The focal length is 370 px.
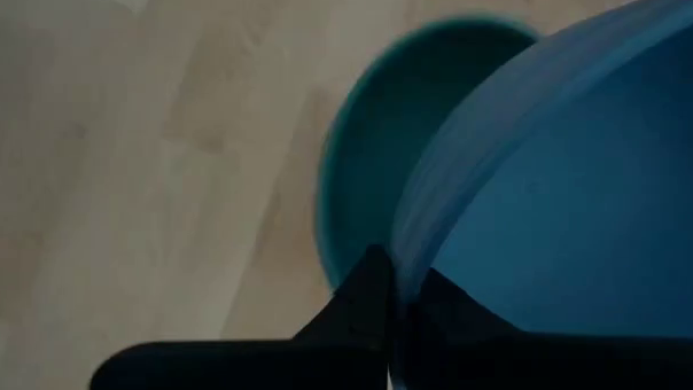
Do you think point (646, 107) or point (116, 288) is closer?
point (646, 107)

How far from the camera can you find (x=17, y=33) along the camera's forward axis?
25.8cm

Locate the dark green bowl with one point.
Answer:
[365, 164]

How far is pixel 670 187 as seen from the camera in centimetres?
12.4

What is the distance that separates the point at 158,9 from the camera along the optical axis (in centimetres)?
26.3

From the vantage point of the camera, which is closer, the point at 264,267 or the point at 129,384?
the point at 129,384

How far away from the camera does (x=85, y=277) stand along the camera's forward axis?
253 millimetres

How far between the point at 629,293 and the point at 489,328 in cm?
11.1

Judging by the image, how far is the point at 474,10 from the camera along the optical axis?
27.5 cm

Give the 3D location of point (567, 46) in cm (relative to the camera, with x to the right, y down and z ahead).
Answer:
(4.5, -3.1, 7.6)

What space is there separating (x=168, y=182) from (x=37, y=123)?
0.097m

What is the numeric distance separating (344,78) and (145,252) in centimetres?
18.4

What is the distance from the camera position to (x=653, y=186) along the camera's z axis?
12.4 centimetres

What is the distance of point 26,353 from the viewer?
0.249 meters

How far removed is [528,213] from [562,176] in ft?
0.053

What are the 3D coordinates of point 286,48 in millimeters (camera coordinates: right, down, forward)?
(-43, -104, 267)

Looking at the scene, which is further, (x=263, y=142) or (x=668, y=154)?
(x=263, y=142)

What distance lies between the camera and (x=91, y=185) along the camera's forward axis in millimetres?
256
